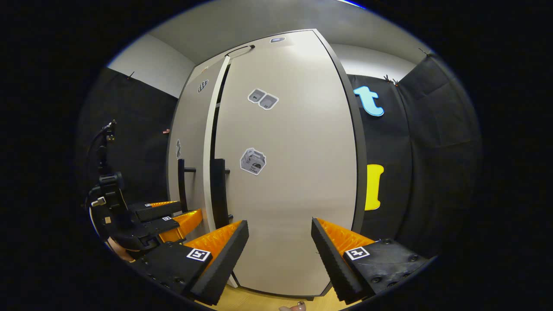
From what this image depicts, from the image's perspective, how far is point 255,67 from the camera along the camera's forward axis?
0.227 metres

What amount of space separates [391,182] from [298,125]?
702mm

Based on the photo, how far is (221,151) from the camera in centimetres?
22.5

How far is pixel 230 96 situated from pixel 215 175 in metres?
0.172

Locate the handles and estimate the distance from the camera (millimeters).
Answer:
(218,190), 189 millimeters

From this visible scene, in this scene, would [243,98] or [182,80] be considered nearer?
[243,98]

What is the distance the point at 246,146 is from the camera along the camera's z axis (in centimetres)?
21.1

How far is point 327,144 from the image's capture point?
17.5 centimetres

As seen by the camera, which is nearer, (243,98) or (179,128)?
(243,98)

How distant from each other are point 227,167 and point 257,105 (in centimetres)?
12.8

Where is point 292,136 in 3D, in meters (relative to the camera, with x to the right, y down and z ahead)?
(0.021, -0.036, 0.191)

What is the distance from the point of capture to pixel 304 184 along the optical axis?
179 millimetres

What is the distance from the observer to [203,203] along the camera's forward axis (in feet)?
0.633

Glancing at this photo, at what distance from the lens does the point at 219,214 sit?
0.609 feet

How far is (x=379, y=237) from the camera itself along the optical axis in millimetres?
496

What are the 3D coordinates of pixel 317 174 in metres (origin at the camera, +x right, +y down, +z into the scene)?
(0.053, 0.024, 0.175)

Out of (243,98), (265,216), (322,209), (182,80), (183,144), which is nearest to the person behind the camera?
(322,209)

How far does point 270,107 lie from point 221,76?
6.10 inches
